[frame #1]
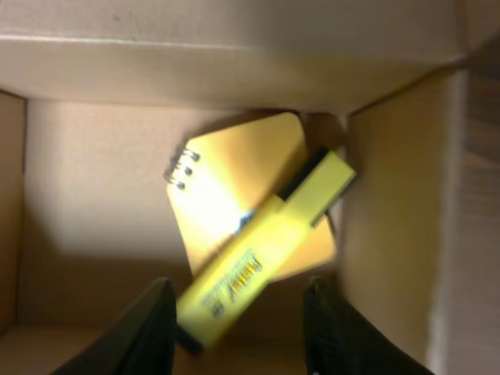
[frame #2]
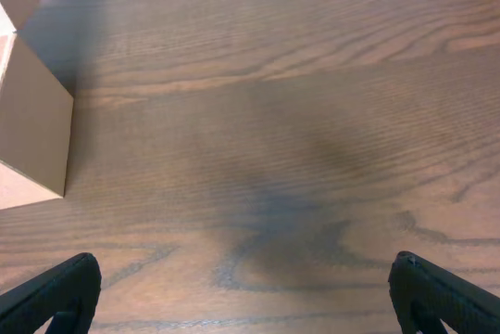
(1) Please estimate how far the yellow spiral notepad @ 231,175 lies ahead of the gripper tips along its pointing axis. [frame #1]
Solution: 9.3 cm or so.
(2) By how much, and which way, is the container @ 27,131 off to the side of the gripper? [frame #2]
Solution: That's 19.6 cm to the left.
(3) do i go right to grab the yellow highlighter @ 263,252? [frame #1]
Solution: Yes.
